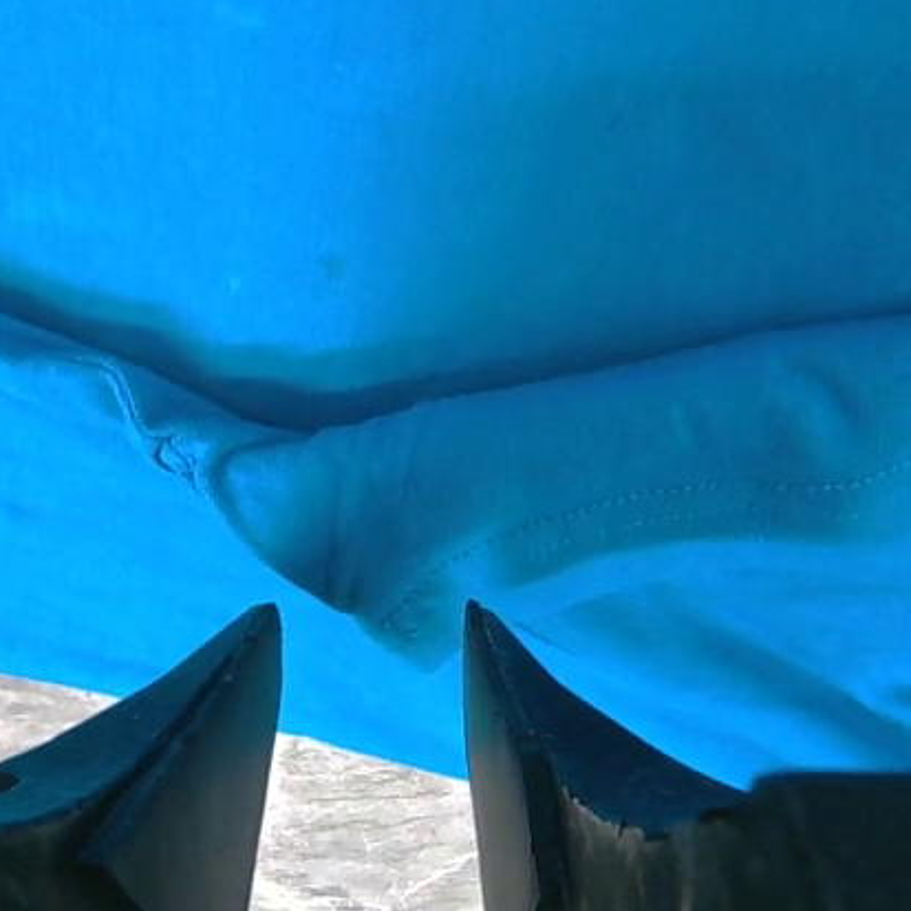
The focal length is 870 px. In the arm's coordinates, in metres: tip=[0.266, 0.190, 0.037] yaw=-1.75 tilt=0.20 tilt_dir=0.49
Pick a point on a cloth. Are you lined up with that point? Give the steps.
Cloth: at (649, 327)
Where the gripper would land: (375, 596)
Offset right in the image ≈ 0.040 m
Offset up in the image ≈ 0.047 m
Image right, in the arm's axes = (cos(yaw), sin(yaw)) = (cos(-1.75), sin(-1.75)) = (-0.178, -0.984)
Image up, in the arm's axes = (-sin(yaw), cos(yaw)) = (0.984, -0.178)
Move = offset right × image right + offset up × image up = 0.040 × (-0.178, -0.984) + 0.047 × (0.984, -0.178) = (0.039, -0.048) m
Goal = tip + move = (0.266, 0.190) + (0.039, -0.048) = (0.305, 0.142) m
Distance to move = √(0.039² + (-0.048)²) = 0.062 m
Lined up (within 0.02 m)? 0.062 ≥ 0.02, so no
